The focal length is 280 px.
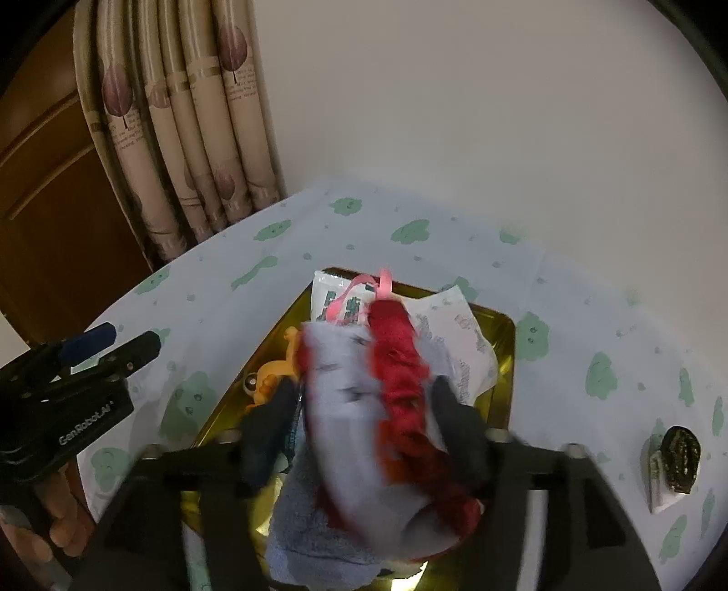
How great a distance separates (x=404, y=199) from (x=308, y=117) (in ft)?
0.922

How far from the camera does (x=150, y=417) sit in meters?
0.186

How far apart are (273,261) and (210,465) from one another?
29.2 centimetres

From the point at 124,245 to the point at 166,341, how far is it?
1.457ft

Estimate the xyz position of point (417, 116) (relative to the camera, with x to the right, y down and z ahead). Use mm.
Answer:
(79, -277, 331)

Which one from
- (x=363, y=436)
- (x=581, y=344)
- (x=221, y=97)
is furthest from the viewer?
(x=221, y=97)

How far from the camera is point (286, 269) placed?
1.046 feet

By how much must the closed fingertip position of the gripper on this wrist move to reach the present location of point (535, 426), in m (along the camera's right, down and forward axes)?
(0.138, 0.058, 0.052)

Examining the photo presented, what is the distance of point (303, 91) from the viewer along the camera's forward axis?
17.03 inches

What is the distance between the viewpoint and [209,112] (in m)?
0.455

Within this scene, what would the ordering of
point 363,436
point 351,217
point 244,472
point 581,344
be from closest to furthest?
point 244,472 → point 363,436 → point 581,344 → point 351,217

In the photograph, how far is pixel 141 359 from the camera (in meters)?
0.136

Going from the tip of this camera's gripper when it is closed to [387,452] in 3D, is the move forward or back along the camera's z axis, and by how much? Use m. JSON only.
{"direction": "back", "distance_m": 0.037}

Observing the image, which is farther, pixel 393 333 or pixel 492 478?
pixel 393 333

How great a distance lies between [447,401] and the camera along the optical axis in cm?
9.7

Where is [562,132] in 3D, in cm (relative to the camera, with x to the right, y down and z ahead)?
(22.7, -20.0, 21.1)

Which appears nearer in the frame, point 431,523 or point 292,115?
point 431,523

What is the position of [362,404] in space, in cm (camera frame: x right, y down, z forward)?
(0.0, 3.7, 10.5)

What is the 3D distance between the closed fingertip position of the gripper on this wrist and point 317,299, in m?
0.079

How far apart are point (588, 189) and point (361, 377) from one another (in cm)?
33.5

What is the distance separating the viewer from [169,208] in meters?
0.529

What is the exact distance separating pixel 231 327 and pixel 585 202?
425 mm

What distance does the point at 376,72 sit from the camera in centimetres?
31.6

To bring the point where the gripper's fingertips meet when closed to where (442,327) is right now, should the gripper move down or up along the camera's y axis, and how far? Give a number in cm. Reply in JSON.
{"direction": "up", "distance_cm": 2.4}

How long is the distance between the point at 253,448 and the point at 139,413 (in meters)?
0.218

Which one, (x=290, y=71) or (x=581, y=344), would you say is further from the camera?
(x=290, y=71)

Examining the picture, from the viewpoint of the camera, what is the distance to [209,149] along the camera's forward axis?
519mm
